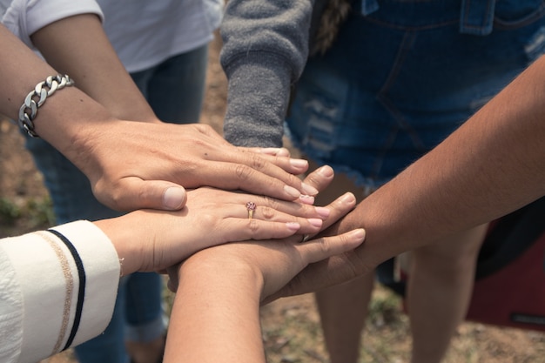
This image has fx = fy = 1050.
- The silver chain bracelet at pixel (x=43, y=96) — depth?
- 88.5 centimeters
